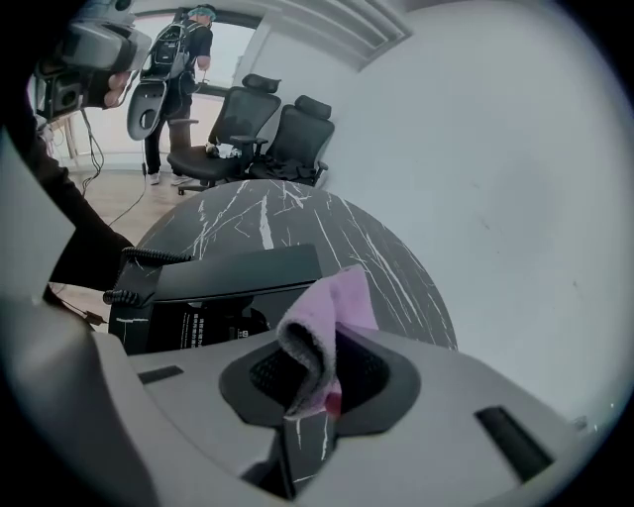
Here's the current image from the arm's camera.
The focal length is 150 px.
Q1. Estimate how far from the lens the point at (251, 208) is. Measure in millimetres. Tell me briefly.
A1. About 306 mm.

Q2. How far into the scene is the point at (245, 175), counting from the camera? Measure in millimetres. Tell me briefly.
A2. About 974 mm.

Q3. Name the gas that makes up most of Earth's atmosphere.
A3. Nitrogen

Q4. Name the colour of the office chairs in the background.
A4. Black

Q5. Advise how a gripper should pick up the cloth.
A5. Pinch a raised fold of the cloth gently between the jaws and lift it slowly so that it doesn't slip out.

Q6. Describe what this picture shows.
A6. A fisheye view past a grey gripper shows a pinkish-purple cloth at its jaws above a round dark marble-patterned table, with a black object on the table and two office chairs and a person wearing a backpack in the background.

